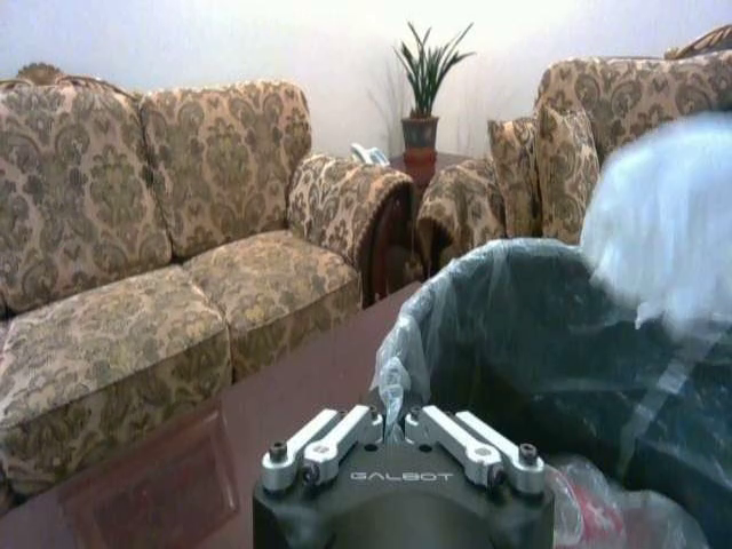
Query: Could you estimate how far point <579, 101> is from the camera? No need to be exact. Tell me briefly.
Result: The depth is 164 centimetres.
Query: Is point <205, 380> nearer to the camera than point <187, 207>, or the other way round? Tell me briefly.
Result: Point <205, 380>, it seems.
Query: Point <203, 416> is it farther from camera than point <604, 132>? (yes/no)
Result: no
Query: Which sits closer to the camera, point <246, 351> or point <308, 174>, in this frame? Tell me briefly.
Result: Point <246, 351> is nearer.
